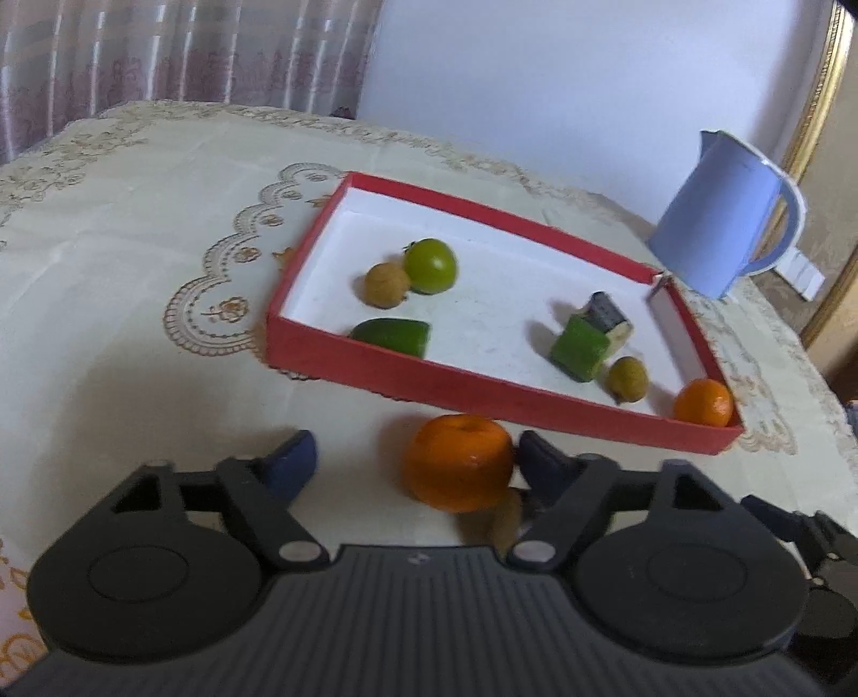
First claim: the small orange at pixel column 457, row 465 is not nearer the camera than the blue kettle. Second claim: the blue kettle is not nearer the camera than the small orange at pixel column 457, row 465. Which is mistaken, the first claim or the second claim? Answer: the first claim
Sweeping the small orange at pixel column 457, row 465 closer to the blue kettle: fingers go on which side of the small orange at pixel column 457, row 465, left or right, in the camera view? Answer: left
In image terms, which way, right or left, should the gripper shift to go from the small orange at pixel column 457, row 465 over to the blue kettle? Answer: right
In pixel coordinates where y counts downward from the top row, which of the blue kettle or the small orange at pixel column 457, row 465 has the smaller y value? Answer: the blue kettle
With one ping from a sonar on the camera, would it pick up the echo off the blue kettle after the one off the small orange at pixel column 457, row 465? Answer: yes
